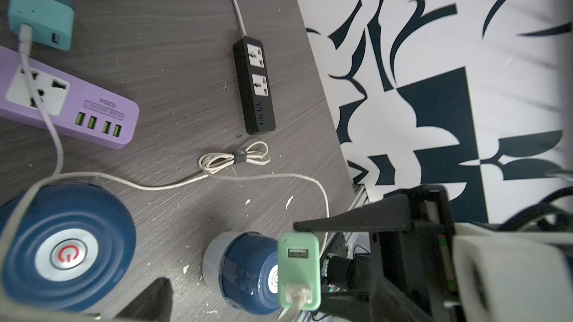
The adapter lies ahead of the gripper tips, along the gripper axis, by 2.5 cm.
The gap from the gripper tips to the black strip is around 34.5 cm.
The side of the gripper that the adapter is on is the right.
